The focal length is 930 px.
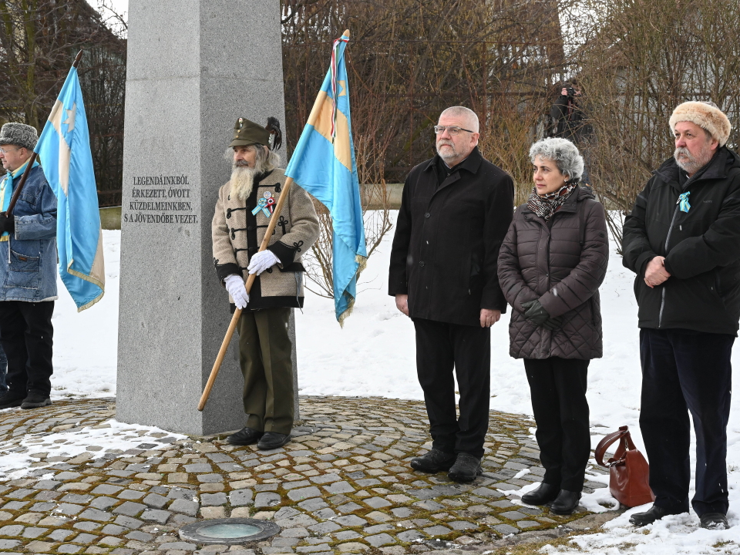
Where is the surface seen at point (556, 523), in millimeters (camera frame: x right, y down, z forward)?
(903, 1194, 4519)

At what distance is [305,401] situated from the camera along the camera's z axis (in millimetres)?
7301

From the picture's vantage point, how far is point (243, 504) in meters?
4.68

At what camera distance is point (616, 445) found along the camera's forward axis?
6.20 m

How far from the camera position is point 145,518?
14.8 ft

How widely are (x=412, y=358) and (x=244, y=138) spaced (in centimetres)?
442

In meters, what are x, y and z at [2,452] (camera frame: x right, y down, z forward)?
(-2.14, 1.02, 5.43)

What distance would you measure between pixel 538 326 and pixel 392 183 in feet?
35.1

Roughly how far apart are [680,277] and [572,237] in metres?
0.63

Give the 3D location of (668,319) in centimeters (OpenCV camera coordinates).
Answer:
(135, 19, 420)

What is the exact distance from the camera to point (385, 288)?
40.6 ft

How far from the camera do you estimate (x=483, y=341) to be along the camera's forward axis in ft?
16.7

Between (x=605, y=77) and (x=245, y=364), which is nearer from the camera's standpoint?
(x=245, y=364)

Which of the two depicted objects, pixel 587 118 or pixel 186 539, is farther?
pixel 587 118

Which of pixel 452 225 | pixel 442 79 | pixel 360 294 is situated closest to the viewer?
pixel 452 225

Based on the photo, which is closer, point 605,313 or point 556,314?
point 556,314

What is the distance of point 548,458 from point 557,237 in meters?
1.15

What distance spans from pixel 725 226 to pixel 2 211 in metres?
5.18

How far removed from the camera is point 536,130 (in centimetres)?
1403

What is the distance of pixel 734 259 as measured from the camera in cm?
409

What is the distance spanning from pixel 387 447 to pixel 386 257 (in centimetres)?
791

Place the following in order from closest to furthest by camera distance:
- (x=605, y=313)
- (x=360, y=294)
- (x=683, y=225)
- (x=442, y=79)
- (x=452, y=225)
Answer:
(x=683, y=225) < (x=452, y=225) < (x=605, y=313) < (x=360, y=294) < (x=442, y=79)

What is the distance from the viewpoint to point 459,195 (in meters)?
5.07
